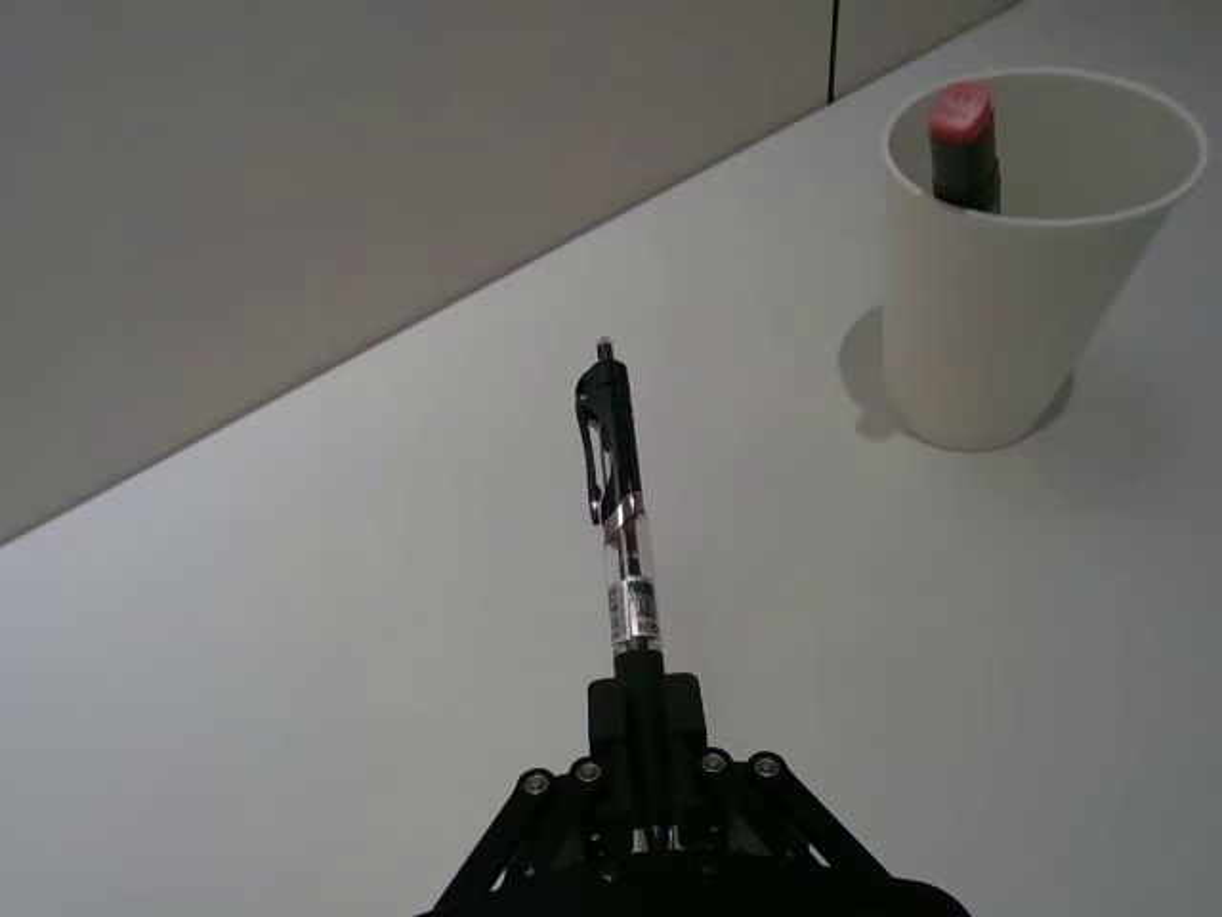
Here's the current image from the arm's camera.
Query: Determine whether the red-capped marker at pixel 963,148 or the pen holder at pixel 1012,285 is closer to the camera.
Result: It looks like the red-capped marker is nearer.
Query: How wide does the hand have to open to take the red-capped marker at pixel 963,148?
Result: Somewhere near 16 millimeters.
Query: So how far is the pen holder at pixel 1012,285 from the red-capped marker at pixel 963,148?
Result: My estimate is 50 millimeters.
